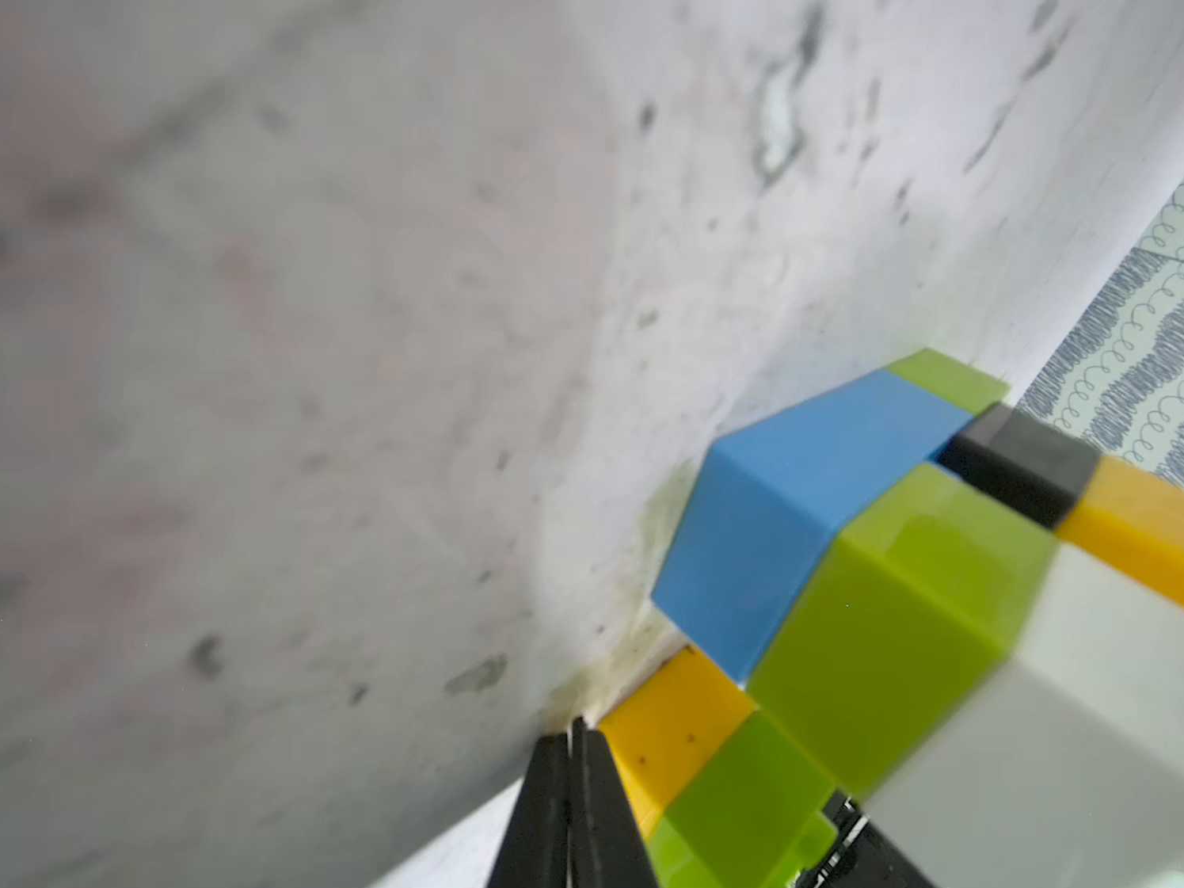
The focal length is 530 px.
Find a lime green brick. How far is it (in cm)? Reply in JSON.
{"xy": [915, 602], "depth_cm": 6.0}
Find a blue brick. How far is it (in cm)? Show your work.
Pixel: (793, 473)
Edge pixels: (724, 436), (837, 533)
Size in the image = √((837 - 724)² + (533 - 436)²) = 149 px
True size ≈ 1.9 cm
Distance = focal length · true size / size in the image = 530 · 1.9 / 149 = 6.8 cm
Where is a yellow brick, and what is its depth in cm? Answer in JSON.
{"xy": [671, 724], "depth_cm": 11.3}
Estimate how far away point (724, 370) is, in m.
0.07
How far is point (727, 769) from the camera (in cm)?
10.8
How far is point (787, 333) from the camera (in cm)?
7.3
